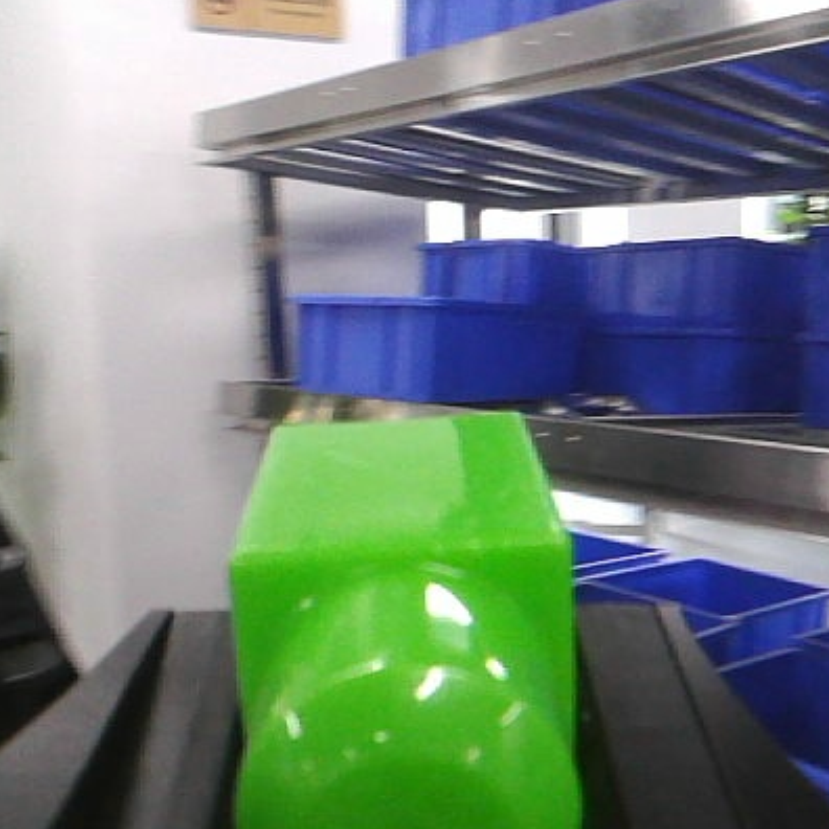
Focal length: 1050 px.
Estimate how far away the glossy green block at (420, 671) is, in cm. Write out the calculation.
Physical size ≈ 3.0 cm
Endpoints: (236, 675), (578, 669)
Apparent size = √((578 − 236)² + (675 − 669)²) = 342 px
Depth = focal length × physical size / apparent size = 1050 × 3.0 / 342 = 9.2 cm
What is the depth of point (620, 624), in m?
0.11
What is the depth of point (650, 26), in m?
1.30
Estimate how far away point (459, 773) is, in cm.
8.2
